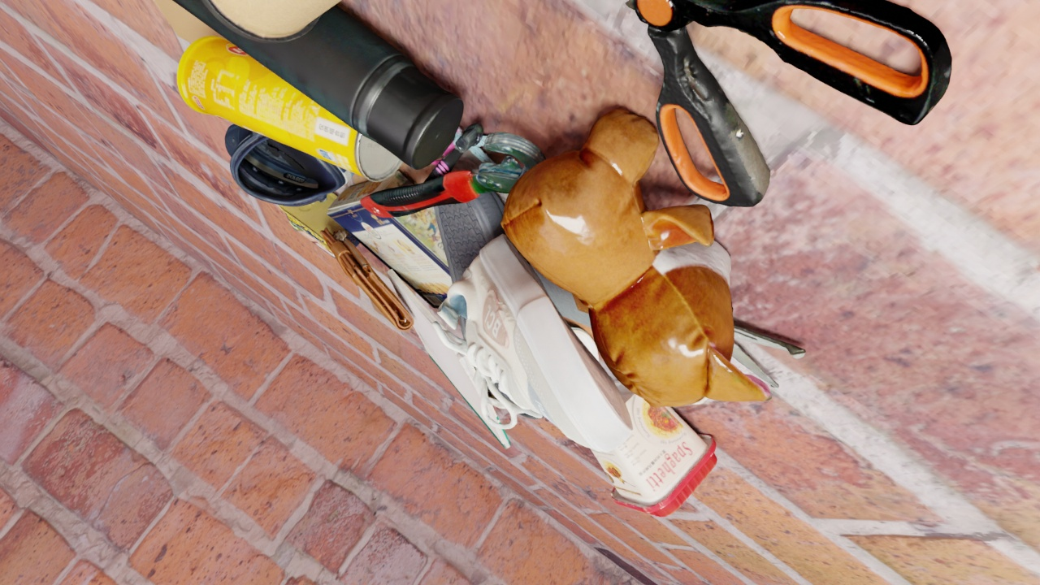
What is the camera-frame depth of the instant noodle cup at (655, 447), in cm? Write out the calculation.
Edges: (594, 451), (684, 501)
Real size across the view ~ 11.7 cm
Apparent size = sqrt((684 - 594)**2 + (501 - 451)**2) = 103 px
Focal length ~ 750 px
Depth = focal length * real size / apparent size = 750 * 11.7 / 103 = 85.2 cm
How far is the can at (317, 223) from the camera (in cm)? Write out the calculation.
Edges: (316, 201), (331, 254)
Real size across the view ~ 7.2 cm
Apparent size = sqrt((331 - 316)**2 + (254 - 201)**2) = 55 px
Depth = focal length * real size / apparent size = 750 * 7.2 / 55 = 98.2 cm
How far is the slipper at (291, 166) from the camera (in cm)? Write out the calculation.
Edges: (225, 133), (345, 184)
Real size across the view ~ 13.9 cm
Apparent size = sqrt((345 - 225)**2 + (184 - 133)**2) = 130 px
Depth = focal length * real size / apparent size = 750 * 13.9 / 130 = 80.2 cm
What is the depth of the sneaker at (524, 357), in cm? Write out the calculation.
Edges: (469, 265), (609, 452)
Real size across the view ~ 16.3 cm
Apparent size = sqrt((609 - 469)**2 + (452 - 265)**2) = 234 px
Depth = focal length * real size / apparent size = 750 * 16.3 / 234 = 52.2 cm
